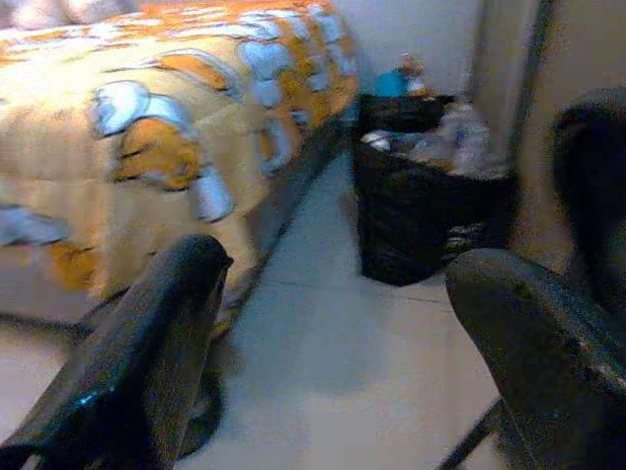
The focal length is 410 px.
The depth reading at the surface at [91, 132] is 68.2 cm.
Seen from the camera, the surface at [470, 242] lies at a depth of 115.0 cm.
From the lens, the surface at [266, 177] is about 98.0 cm away.
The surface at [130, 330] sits 6.5 cm from the camera.
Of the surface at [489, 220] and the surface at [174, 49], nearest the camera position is the surface at [174, 49].
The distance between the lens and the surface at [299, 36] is 128.9 cm.
